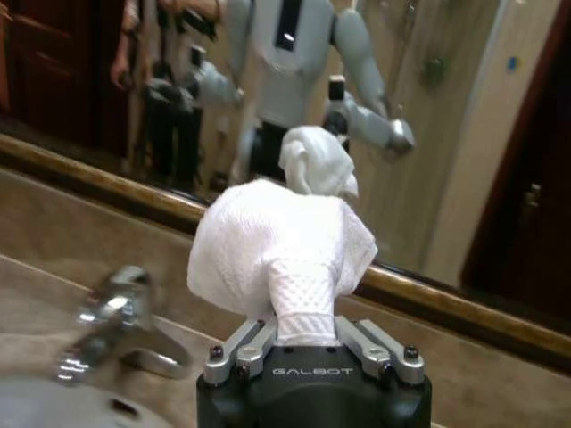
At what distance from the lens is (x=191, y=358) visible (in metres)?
0.399

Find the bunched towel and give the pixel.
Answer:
(281, 250)

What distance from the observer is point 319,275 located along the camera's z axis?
0.162 metres

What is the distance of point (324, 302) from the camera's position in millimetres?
154
